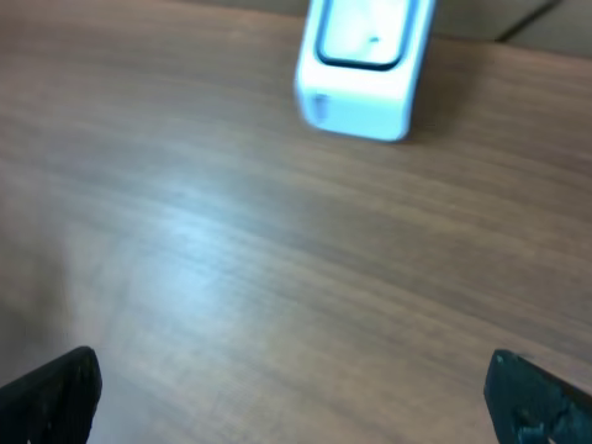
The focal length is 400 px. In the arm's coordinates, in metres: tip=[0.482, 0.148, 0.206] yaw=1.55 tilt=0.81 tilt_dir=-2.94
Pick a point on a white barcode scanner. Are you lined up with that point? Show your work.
White barcode scanner: at (364, 35)
Going straight down, the gripper lands at: (360, 369)
Offset right in the picture ~ 0.021 m
Offset up in the picture ~ 0.235 m
Picture right, in the arm's axes = (cos(yaw), sin(yaw)) = (cos(1.55), sin(1.55)) = (0.021, 1.000)
Picture up, in the arm's axes = (-sin(yaw), cos(yaw)) = (-1.000, 0.021)
Move = offset right * picture right + offset up * picture up = 0.021 * (0.021, 1.000) + 0.235 * (-1.000, 0.021) = (-0.235, 0.026) m
Goal = tip + move = (0.482, 0.148) + (-0.235, 0.026) = (0.247, 0.174) m
Distance to move = sqrt((-0.235)**2 + 0.026**2) = 0.236 m
Lined up (within 0.02 m)? 0.236 >= 0.02, so no
